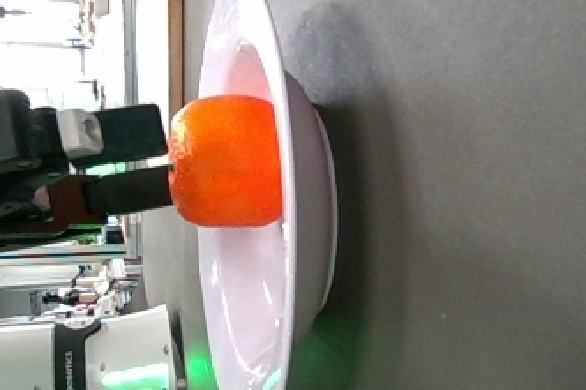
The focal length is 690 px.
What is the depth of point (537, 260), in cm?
16.2
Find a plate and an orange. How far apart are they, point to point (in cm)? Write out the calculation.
Plate: pixel (267, 276), depth ≈ 36.2 cm
Orange: pixel (223, 135), depth ≈ 30.7 cm
Difference across the image ≈ 6.7 cm
Depth difference = 36.2 − 30.7 = 5.5 cm
Total distance = √(difference across the image² + depth difference²) = √(6.7² + 5.5²) = 8.7 cm
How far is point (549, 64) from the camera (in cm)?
15.5
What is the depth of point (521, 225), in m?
0.168
